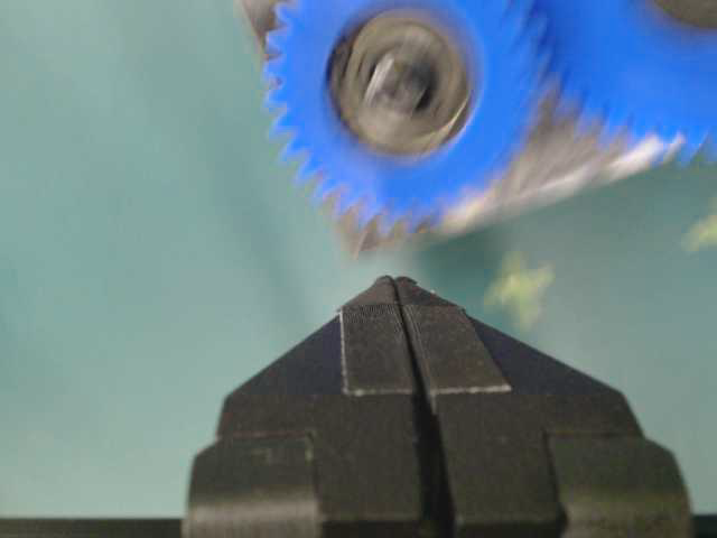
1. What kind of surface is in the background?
A plain, dull green surface
2. Depth to the small gear at (336, 169), please. Measure in cm. Round it.
17
3. Where along the depth axis is the point at (214, 240), counting from the camera? Measure in cm. Round it.
27
4. what is distance of the point at (510, 234) to the camera
Measure in cm. Round it.
25
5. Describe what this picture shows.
The closed black jaws of a gripper point toward blurry blue gears with metallic-looking centres, above a green surface with a couple of pale yellow-green marks.
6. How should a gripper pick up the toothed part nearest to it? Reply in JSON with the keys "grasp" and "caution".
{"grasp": "Line the jaws up on either side of the part, close them gently and lift slowly", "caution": "Avoid squeezing hard on the teeth, and check whether it is attached to the parts beside it"}
